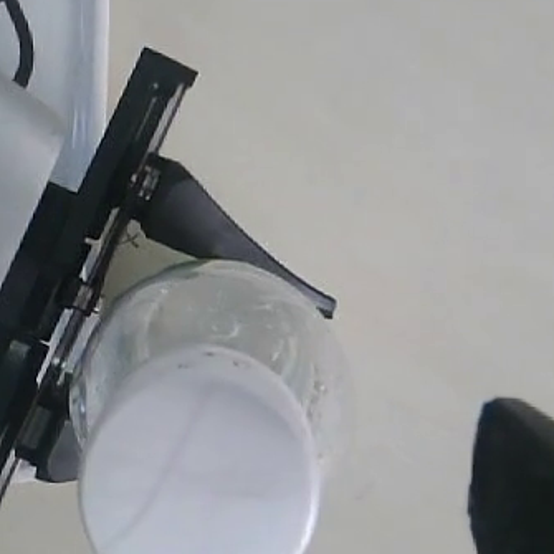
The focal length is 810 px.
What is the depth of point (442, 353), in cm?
34.8
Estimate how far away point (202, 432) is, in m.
0.130
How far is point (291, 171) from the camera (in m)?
0.363
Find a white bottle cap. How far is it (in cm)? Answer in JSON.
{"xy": [199, 480], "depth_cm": 12.9}
